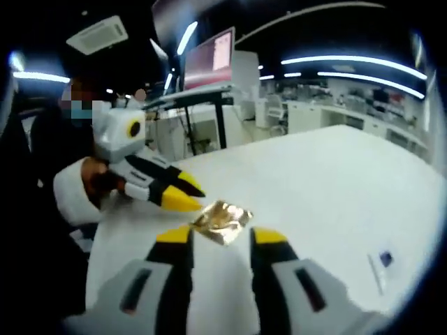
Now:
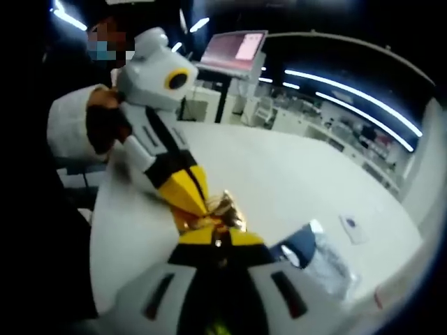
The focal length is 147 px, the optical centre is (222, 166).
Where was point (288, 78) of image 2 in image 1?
[287, 68]
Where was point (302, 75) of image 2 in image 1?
[298, 60]
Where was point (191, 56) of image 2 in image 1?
[179, 80]
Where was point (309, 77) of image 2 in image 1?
[305, 60]
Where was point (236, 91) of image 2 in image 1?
[240, 99]
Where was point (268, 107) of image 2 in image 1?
[278, 104]
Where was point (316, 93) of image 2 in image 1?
[318, 73]
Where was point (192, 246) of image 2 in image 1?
on the gripper
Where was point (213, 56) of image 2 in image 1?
[194, 76]
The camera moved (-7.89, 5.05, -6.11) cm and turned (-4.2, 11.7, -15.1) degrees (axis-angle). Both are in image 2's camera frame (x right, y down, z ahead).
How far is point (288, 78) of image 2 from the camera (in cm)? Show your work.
In image 1: (287, 68)
Lens distortion: too large to triangulate
Depth ≈ 402.4 cm
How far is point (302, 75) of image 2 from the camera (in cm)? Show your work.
In image 1: (298, 60)
Lens distortion: too large to triangulate
Depth ≈ 360.2 cm
